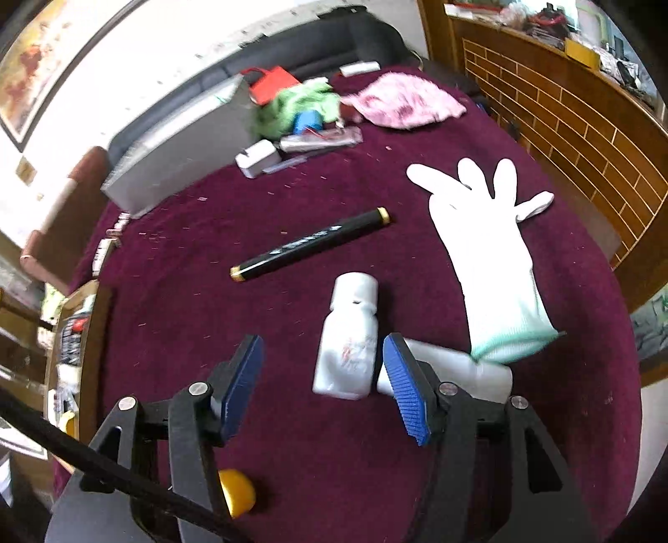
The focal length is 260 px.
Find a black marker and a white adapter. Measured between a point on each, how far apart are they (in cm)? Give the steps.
Black marker: pixel (311, 244), depth ≈ 21.6 cm
White adapter: pixel (259, 156), depth ≈ 29.8 cm
Offset across the image ≈ 14.4 cm
Depth offset = 29.8 − 21.6 = 8.2 cm
Distance = √(offset across the image² + depth offset²) = √(14.4² + 8.2²) = 16.6 cm
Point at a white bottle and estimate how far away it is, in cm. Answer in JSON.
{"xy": [348, 342], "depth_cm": 15.0}
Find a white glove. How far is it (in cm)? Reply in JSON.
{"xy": [488, 246], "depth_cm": 15.6}
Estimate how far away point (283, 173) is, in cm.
29.9
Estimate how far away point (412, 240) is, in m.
0.201
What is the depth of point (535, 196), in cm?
15.7
